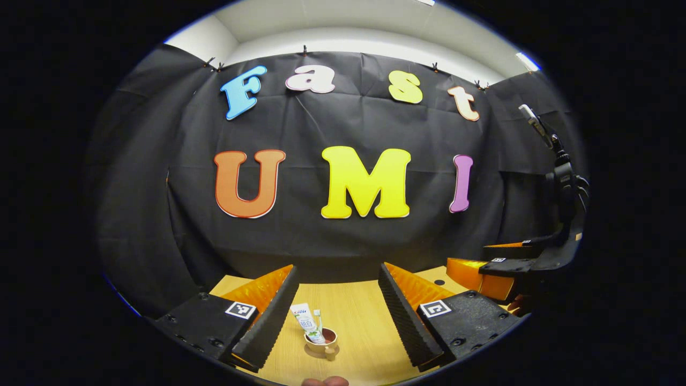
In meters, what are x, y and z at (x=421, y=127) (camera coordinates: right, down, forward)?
(0.357, -0.347, 0.653)

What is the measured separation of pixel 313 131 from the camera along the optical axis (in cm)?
61.0

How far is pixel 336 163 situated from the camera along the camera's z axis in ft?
2.009

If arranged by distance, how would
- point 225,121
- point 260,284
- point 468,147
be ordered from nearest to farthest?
point 260,284 < point 225,121 < point 468,147

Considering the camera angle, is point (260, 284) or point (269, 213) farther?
point (269, 213)

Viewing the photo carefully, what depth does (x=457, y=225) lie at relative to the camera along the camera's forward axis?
26.79 inches

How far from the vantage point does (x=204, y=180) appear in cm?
52.1

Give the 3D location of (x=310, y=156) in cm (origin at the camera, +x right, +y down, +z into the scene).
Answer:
(-11.9, -16.3, 60.8)

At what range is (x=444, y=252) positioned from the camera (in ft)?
2.280

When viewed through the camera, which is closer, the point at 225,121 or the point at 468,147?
the point at 225,121

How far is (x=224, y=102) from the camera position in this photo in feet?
1.812

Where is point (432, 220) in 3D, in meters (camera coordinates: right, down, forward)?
(0.389, 0.125, 0.651)

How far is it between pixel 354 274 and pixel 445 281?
428mm

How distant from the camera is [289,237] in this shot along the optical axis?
1.923ft

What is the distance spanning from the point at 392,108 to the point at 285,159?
0.525 meters

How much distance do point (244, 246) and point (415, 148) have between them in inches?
32.44

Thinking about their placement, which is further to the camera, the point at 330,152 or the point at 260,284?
the point at 330,152

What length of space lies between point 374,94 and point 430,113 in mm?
290

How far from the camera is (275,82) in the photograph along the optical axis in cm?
58.9

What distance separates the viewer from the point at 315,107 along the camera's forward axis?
61.0 cm

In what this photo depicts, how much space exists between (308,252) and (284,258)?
9.8 cm

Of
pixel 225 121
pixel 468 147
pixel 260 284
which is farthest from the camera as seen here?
pixel 468 147

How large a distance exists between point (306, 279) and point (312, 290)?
0.208 ft
